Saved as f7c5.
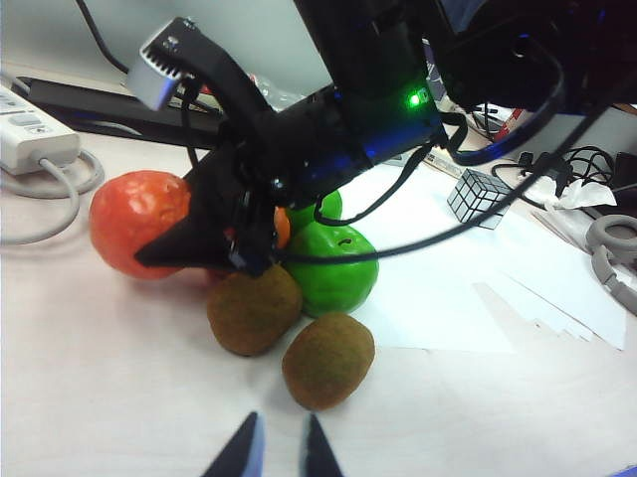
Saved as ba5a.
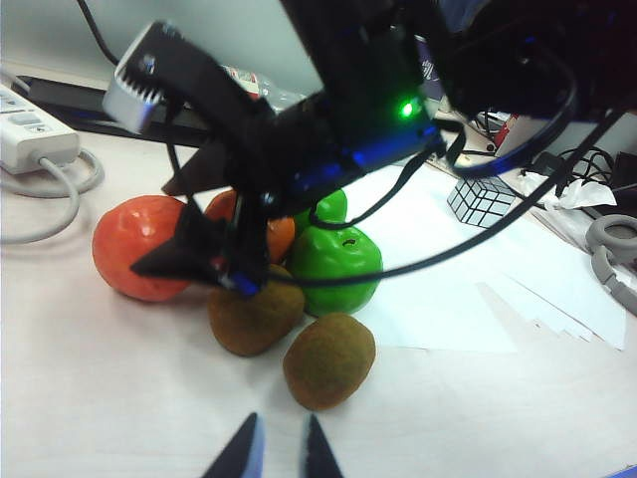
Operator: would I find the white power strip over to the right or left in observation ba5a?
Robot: left
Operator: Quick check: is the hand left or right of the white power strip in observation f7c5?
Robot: right
